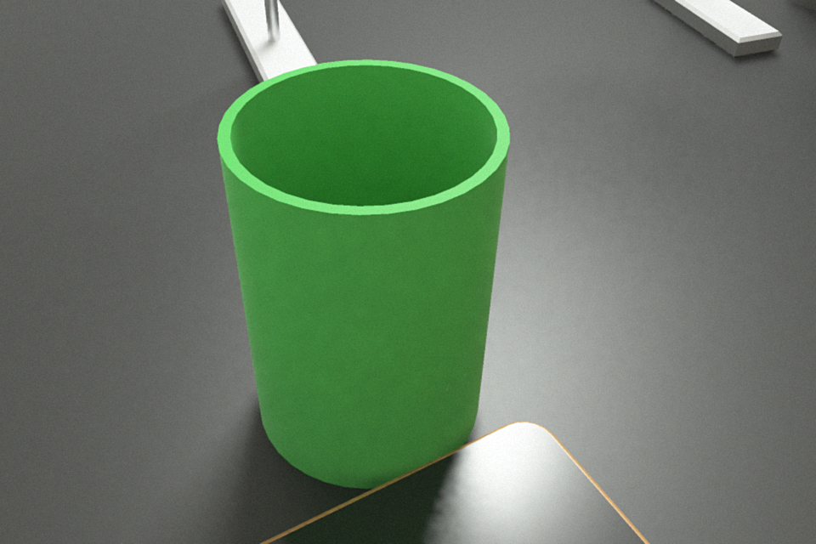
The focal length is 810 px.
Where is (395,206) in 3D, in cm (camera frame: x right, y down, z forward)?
(-0.3, -1.4, 17.6)

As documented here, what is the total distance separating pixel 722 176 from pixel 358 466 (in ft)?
0.752

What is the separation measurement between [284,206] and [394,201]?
0.267 feet

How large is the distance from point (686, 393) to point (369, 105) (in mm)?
141

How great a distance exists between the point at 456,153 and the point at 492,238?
0.037m

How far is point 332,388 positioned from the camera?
21.3 cm

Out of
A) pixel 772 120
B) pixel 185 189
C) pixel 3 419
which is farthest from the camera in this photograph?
pixel 772 120

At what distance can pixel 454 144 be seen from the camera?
0.230 metres

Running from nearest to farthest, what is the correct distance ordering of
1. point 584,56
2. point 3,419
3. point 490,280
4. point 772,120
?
1. point 490,280
2. point 3,419
3. point 772,120
4. point 584,56

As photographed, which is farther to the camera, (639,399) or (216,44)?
(216,44)

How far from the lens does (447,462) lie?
23.8 cm

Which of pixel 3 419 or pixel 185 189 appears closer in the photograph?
pixel 3 419

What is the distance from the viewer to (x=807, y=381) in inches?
10.86

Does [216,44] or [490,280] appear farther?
[216,44]

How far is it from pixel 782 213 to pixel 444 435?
199 millimetres

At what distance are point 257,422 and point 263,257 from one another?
84 millimetres

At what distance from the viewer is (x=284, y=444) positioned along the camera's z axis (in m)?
0.243

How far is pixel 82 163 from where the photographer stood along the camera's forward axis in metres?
0.366

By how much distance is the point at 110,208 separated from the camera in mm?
341

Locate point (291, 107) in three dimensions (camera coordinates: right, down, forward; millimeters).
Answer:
(-32, -46, 225)

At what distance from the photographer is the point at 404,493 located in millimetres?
230

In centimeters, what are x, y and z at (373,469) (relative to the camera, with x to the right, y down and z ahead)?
(-1.0, 5.7, 23.5)

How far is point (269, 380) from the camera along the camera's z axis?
227mm
